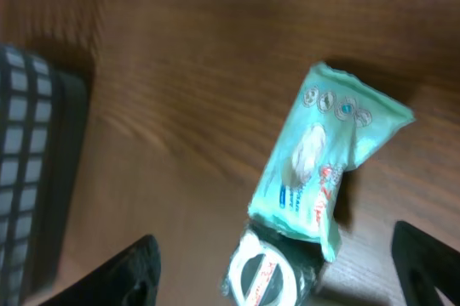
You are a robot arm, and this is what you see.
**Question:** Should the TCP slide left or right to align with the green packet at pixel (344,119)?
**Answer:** right

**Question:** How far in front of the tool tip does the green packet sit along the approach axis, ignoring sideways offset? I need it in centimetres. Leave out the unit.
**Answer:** 8.4

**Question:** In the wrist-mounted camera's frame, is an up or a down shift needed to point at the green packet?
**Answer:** up

